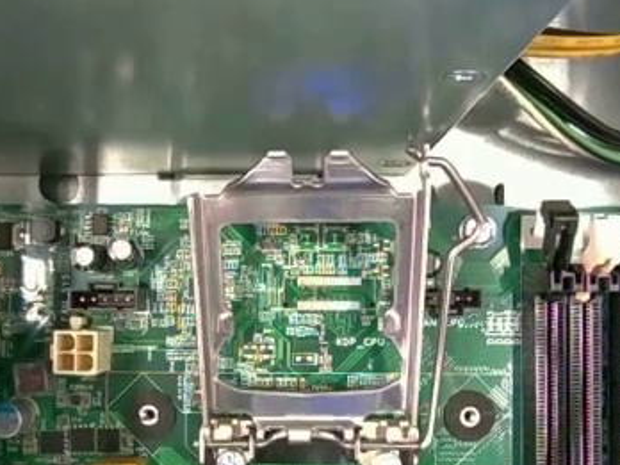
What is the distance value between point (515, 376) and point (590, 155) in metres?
0.055

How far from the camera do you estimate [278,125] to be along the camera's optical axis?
0.431 ft

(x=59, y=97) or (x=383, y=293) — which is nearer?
(x=59, y=97)

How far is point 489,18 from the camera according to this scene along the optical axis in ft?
0.275

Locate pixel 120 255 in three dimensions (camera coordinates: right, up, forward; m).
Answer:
(-0.044, -0.005, 0.163)

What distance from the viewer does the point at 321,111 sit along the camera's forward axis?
12.2 centimetres

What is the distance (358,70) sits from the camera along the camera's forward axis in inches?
4.00

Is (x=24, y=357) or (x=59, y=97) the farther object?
(x=24, y=357)

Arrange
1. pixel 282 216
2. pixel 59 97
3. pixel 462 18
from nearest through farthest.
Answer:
pixel 462 18
pixel 59 97
pixel 282 216

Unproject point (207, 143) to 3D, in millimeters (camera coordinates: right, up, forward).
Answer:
(-21, 18, 143)

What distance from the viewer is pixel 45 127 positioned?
5.06 inches

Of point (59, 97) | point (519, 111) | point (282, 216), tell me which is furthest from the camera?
point (519, 111)

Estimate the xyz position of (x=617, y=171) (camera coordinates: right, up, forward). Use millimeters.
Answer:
(75, 15, 179)

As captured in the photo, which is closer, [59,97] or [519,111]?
[59,97]

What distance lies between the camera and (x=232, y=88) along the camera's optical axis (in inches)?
4.30

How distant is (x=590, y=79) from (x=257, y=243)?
0.310ft

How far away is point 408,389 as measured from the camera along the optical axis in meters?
0.157

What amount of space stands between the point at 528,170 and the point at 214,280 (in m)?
0.083

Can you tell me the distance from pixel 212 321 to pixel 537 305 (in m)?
0.075

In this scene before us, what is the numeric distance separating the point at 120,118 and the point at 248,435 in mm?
77

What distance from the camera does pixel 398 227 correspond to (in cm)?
15.8

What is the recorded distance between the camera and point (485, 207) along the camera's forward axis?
171 mm
